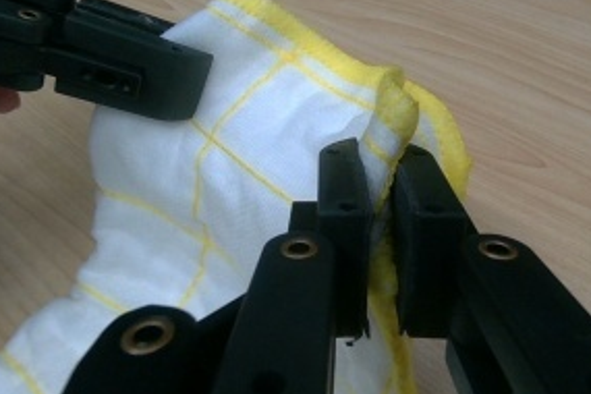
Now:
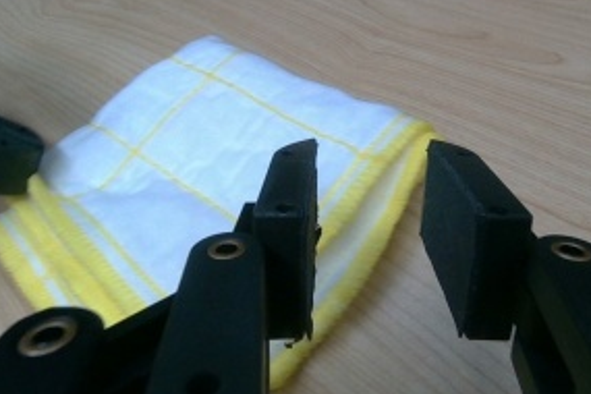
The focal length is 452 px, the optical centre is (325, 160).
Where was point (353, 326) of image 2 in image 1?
out of view
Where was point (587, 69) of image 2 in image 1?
hidden
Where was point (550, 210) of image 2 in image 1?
out of view
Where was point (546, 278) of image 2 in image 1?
on the gripper
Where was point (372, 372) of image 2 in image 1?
out of view
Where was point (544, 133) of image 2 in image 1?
out of view
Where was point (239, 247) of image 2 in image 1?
on the gripper
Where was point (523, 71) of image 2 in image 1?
hidden
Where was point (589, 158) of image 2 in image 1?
out of view
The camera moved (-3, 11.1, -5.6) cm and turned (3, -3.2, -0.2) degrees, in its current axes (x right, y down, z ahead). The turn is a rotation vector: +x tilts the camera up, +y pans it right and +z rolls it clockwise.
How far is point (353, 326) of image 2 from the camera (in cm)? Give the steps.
Same point in image 1: out of view, so can't triangulate
Estimated depth ≈ 15.0 cm
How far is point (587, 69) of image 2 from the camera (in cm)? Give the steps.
Same point in image 1: hidden, so can't triangulate
Estimated depth ≈ 22.3 cm
